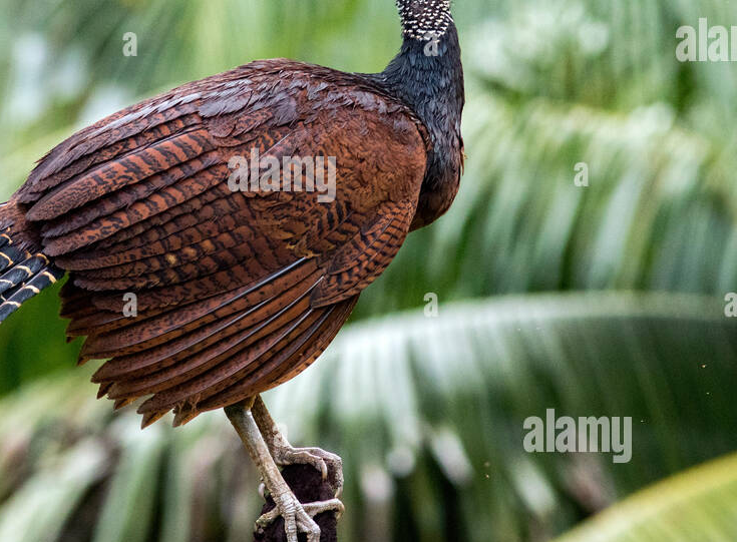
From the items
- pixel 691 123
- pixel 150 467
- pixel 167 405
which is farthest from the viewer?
pixel 691 123

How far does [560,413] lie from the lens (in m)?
6.08

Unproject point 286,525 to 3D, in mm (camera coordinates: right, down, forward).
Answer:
(-270, 829, 3758)

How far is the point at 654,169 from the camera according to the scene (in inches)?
250

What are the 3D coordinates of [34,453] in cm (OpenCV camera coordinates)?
(-187, 102, 633)

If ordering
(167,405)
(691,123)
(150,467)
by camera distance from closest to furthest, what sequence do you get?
1. (167,405)
2. (150,467)
3. (691,123)

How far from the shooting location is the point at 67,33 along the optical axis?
20.6 ft

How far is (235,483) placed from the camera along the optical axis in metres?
6.30

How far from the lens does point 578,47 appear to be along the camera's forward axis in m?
6.95

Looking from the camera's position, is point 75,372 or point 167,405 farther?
point 75,372

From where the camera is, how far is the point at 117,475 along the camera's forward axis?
582 cm

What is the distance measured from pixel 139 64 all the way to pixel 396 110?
2.30 m

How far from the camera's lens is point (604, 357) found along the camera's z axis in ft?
20.3

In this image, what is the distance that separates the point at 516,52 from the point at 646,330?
1.97m

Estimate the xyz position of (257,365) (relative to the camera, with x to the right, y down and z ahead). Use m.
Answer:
(-0.35, 0.30, 3.59)

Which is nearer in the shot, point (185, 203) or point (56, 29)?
point (185, 203)

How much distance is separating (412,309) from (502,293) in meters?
0.58

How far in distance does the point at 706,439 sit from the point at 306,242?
3523mm

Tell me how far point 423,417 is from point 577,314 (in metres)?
0.99

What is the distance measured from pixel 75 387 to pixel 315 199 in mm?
2702

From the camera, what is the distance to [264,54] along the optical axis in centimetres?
557

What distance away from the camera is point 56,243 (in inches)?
138

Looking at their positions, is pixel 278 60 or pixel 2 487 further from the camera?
pixel 2 487
